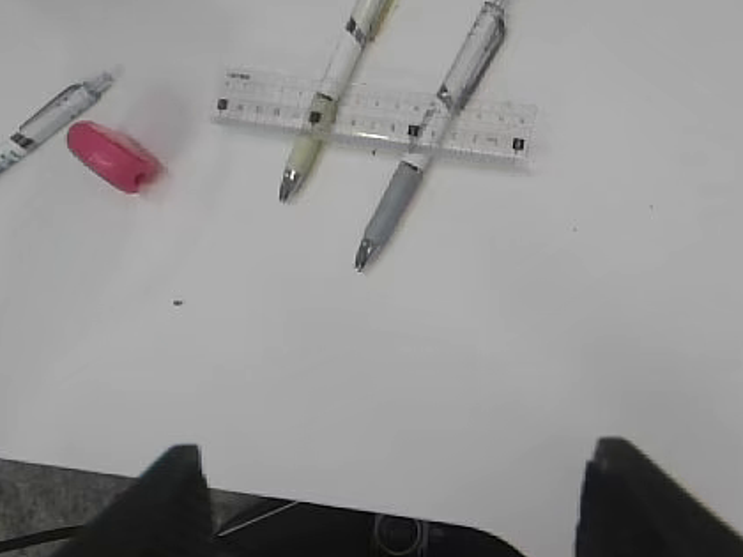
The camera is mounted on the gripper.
The distance from the ruler at pixel <381, 114> to the pink sharpener at pixel <112, 156> is 13 centimetres.
Along the camera's viewing axis, the ruler at pixel <381, 114> is 41 centimetres out.
Physically, the pink sharpener at pixel <112, 156> is about 5 centimetres in length.
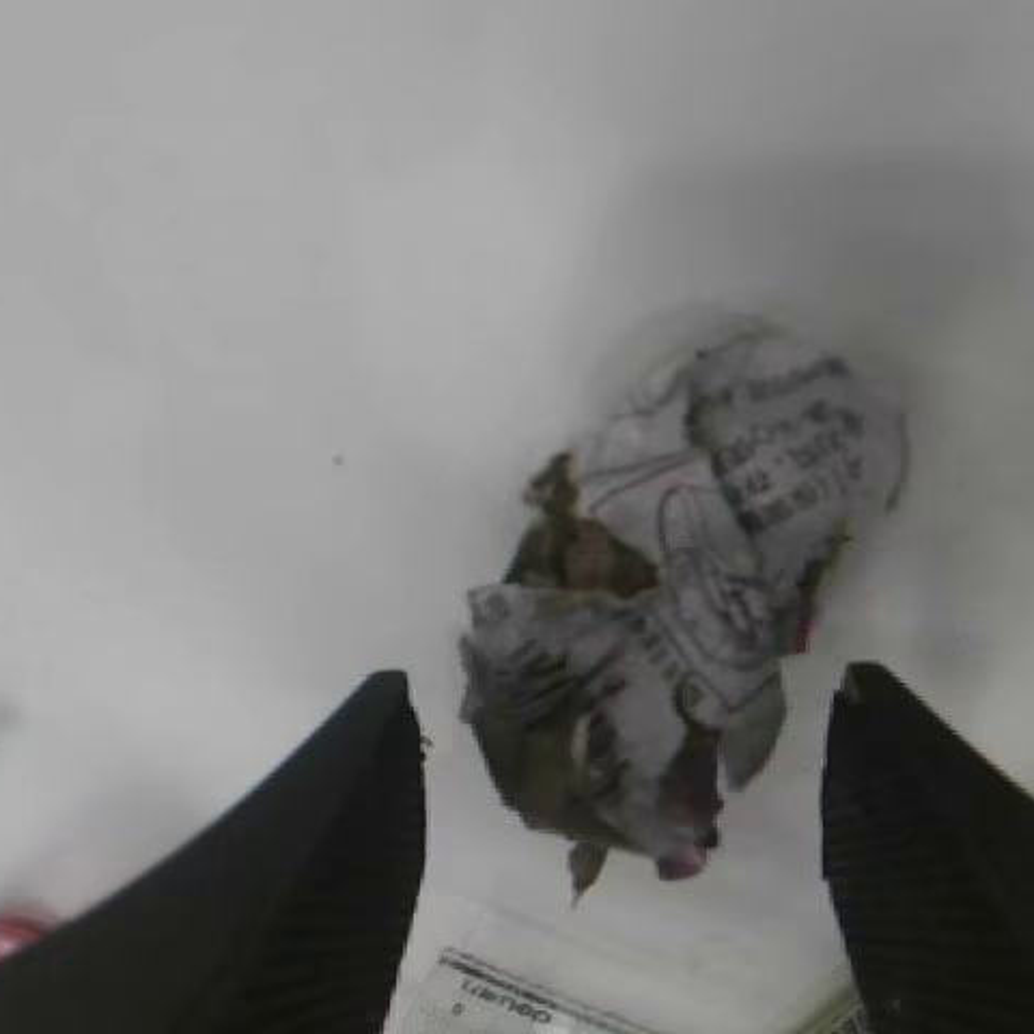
Along the camera's viewing axis, the crumpled paper wad at pixel <668, 615> is 11 centimetres out.
Physically, the crumpled paper wad at pixel <668, 615> is about 6 centimetres in length.
